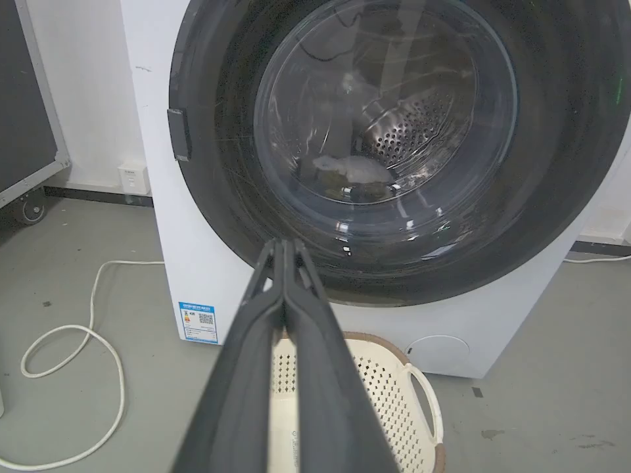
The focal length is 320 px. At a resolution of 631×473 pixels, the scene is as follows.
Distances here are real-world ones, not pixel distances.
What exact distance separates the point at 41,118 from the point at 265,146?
0.912 metres

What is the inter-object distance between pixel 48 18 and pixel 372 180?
101.2 cm

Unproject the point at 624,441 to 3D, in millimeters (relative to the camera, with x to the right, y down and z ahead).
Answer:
(568, 377, 603)

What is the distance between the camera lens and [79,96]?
901 millimetres

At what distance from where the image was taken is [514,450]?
576 millimetres

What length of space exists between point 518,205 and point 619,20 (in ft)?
0.634

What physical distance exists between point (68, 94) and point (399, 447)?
123.1 cm

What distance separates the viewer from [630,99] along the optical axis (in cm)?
31.1

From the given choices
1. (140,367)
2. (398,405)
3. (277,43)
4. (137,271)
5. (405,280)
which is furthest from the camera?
(137,271)

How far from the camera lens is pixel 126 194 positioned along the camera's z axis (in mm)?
1092

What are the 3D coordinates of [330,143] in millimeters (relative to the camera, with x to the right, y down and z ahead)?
(21, -127, 443)

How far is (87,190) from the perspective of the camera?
1095 millimetres

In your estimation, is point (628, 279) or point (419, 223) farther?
point (628, 279)

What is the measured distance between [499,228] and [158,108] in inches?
17.65

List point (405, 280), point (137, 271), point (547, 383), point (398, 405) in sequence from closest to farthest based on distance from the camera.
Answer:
point (405, 280), point (398, 405), point (547, 383), point (137, 271)

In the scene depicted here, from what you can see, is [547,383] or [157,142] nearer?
[157,142]

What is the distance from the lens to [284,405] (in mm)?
572

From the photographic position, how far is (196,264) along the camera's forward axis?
0.526m

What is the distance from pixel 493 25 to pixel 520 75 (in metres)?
0.057

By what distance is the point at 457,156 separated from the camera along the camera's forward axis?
0.440m

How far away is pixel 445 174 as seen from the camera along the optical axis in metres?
0.455

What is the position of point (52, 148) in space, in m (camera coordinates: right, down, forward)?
(-0.841, -0.284, 0.943)
